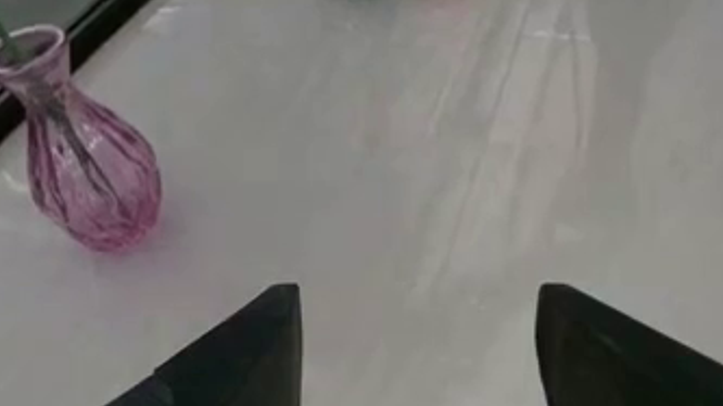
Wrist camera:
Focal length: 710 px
Give me the depth of pixel (493, 331). Measure in centimetres. Roughly is fine. Answer in JSON.
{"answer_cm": 30}
Checking: how far is pixel (598, 285) from my camera right now in centimetres? Roughly is fine. Answer in JSON.
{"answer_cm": 30}
Give me the direct distance from pixel (352, 155) to pixel (174, 328). Measure in centimetres. Roughly is fine. Answer in JSON.
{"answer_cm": 13}
